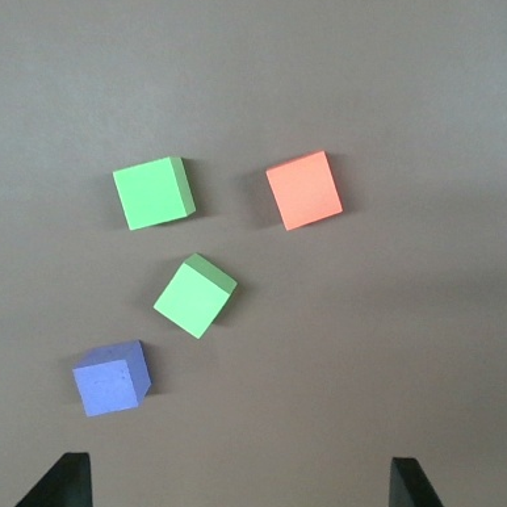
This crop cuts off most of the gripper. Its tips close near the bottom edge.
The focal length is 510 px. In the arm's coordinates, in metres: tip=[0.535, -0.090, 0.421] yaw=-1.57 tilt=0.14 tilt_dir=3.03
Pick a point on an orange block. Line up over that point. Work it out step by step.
Orange block: pixel (302, 188)
Where the gripper would land: (269, 260)
Offset right in the picture: about 0.036 m
Offset up in the picture: about 0.083 m
Picture right, in the arm's axes = (cos(yaw), sin(yaw)) = (cos(-1.57), sin(-1.57)) = (0.001, -1.000)
Picture up, in the arm's axes = (-sin(yaw), cos(yaw)) = (1.000, 0.001)
Move = offset right * picture right + offset up * picture up = 0.036 * (0.001, -1.000) + 0.083 * (1.000, 0.001) = (0.083, -0.036) m
Goal = tip + move = (0.535, -0.090) + (0.083, -0.036) = (0.618, -0.126) m
Length of the move = sqrt(0.083^2 + (-0.036)^2) = 0.090 m
Lined up before moving (within 0.02 m)? 0.090 >= 0.02, so no
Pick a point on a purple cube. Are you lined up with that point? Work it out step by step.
Purple cube: pixel (110, 377)
Where the gripper would land: (269, 260)
Offset right in the picture: about -0.177 m
Offset up in the picture: about -0.120 m
Picture right, in the arm's axes = (cos(yaw), sin(yaw)) = (cos(-1.57), sin(-1.57)) = (0.001, -1.000)
Picture up, in the arm's axes = (-sin(yaw), cos(yaw)) = (1.000, 0.001)
Move = offset right * picture right + offset up * picture up = -0.177 * (0.001, -1.000) + (-0.120) * (1.000, 0.001) = (-0.120, 0.177) m
Goal = tip + move = (0.535, -0.090) + (-0.120, 0.177) = (0.415, 0.087) m
Length of the move = sqrt((-0.120)^2 + 0.177^2) = 0.214 m
Lined up (within 0.02 m)? 0.214 >= 0.02, so no
